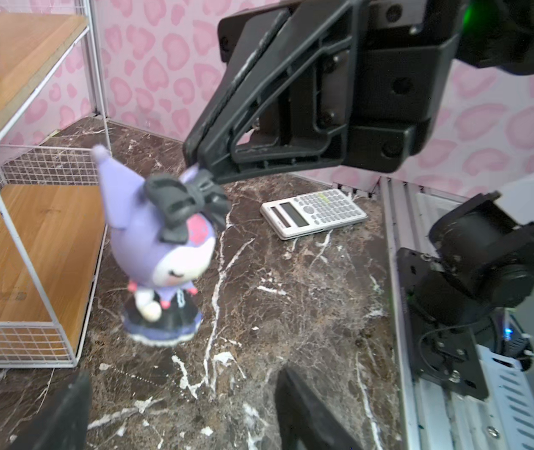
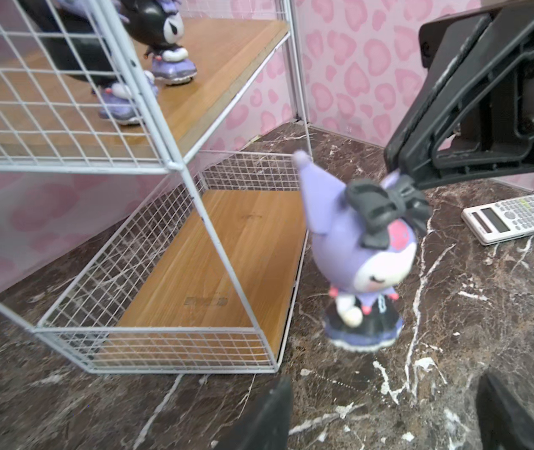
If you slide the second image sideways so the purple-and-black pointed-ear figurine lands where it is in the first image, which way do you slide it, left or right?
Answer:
left
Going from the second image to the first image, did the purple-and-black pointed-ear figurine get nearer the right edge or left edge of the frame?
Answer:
left edge
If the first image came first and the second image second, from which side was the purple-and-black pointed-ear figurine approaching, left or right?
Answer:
left
